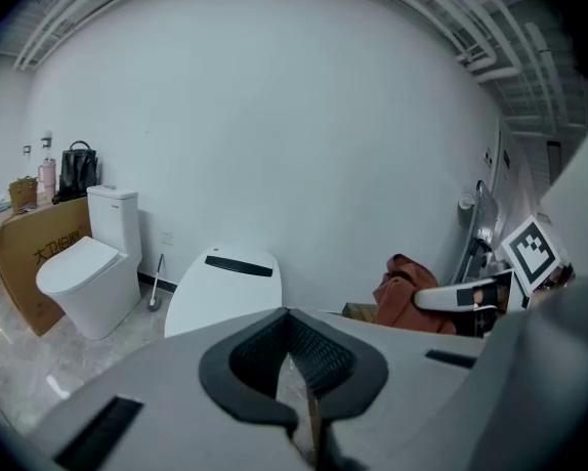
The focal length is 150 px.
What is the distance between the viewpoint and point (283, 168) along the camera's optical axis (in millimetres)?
728

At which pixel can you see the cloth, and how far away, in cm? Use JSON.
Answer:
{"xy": [408, 289], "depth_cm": 16.8}

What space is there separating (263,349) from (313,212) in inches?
30.48

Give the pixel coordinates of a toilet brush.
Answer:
[154, 282]

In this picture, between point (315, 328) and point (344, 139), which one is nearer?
point (315, 328)

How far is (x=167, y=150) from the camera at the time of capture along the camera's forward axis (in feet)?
2.040

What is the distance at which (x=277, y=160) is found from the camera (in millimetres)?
712

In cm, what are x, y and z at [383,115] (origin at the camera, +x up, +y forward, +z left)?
(66.8, 66.4, -50.1)

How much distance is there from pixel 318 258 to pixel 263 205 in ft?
1.444

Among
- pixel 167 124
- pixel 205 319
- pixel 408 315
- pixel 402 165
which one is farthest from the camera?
pixel 402 165

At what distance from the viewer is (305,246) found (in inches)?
34.51

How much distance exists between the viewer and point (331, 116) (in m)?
0.658

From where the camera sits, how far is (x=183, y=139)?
619mm

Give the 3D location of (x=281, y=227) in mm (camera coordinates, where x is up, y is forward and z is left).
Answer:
(42, 827, 69)

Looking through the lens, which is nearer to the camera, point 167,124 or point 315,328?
point 315,328

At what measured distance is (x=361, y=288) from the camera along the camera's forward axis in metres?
1.031

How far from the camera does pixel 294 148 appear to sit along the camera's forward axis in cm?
70.1

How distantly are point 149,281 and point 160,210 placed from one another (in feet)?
1.905

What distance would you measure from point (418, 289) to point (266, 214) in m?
0.723
